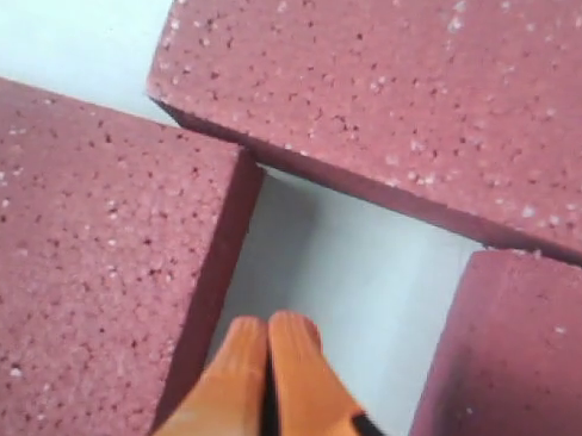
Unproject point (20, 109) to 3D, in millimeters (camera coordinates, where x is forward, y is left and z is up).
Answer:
(168, 78, 32)

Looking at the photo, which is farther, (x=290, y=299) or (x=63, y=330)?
(x=290, y=299)

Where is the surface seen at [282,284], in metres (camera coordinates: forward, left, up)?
(0.206, 0.003, -0.023)

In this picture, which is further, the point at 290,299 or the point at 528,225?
the point at 290,299

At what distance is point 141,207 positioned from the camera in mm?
163

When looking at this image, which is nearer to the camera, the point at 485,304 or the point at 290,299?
the point at 485,304

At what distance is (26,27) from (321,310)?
0.486 feet

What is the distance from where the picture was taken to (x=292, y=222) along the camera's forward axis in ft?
0.680

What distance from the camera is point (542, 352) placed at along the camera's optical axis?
15.1 centimetres

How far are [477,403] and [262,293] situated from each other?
81 mm

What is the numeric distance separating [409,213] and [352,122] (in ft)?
0.164

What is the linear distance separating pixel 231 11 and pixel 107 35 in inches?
2.67

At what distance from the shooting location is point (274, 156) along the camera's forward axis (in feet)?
0.590

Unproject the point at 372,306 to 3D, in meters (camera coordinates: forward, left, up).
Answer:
(0.203, -0.028, -0.030)

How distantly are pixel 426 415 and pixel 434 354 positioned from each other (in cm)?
2.7

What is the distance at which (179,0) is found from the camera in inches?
6.56

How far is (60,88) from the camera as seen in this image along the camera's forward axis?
21.0 cm

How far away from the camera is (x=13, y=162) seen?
16.7 centimetres

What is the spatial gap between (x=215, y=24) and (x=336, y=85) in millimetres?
39

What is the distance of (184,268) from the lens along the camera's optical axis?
0.526 ft

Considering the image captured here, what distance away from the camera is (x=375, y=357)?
0.202m
